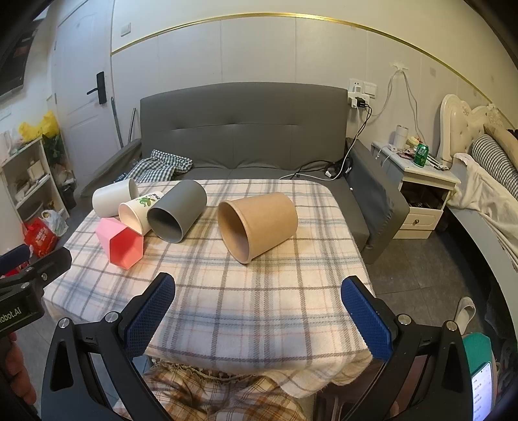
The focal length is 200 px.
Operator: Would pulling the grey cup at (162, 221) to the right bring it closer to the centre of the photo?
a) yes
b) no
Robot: a
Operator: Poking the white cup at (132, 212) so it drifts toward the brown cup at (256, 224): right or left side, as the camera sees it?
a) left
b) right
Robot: a
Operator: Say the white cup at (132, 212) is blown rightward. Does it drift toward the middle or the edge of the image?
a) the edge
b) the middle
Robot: b
